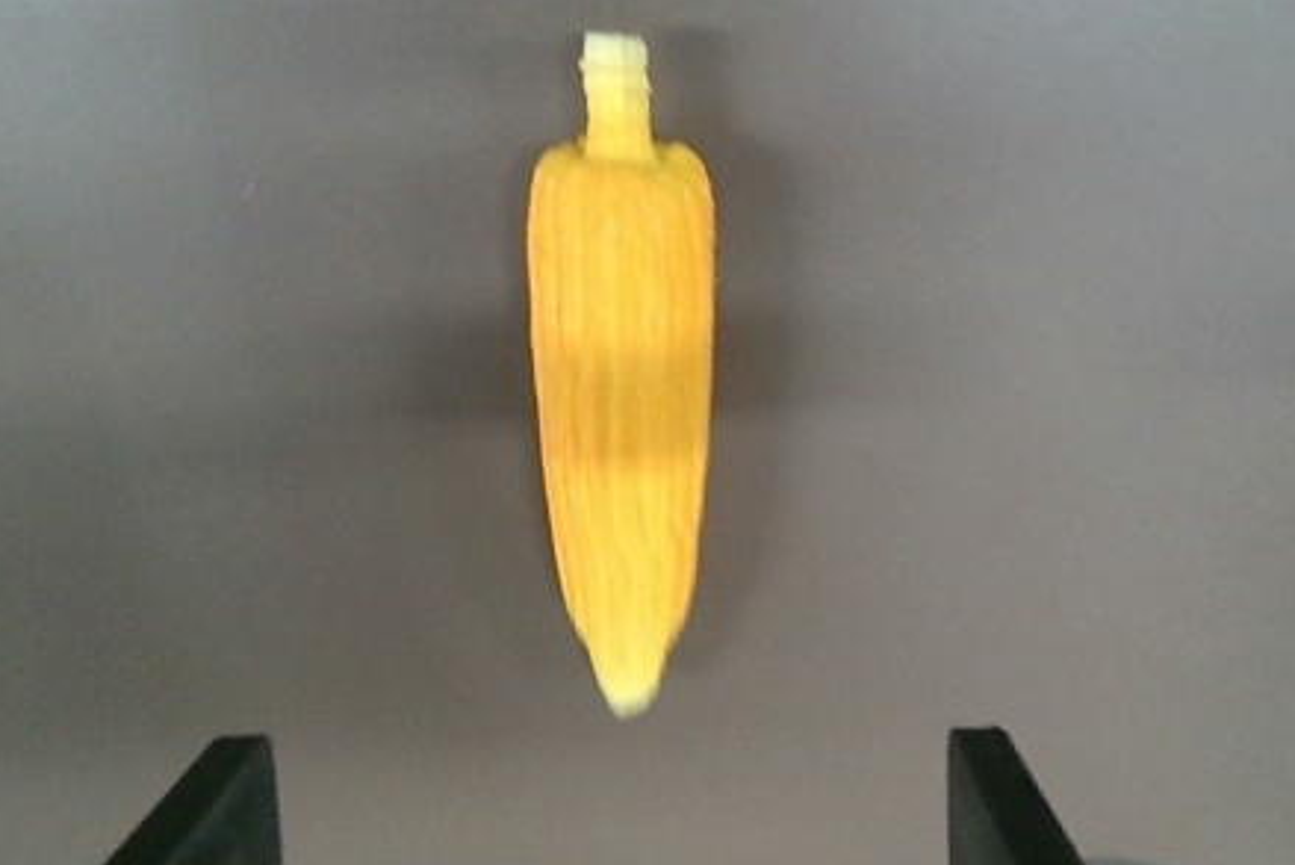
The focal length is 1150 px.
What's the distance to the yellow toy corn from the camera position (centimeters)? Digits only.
29.6
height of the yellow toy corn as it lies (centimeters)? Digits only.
4.1
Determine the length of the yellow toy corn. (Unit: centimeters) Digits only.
20.4
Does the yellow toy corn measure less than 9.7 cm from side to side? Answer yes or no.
Yes.
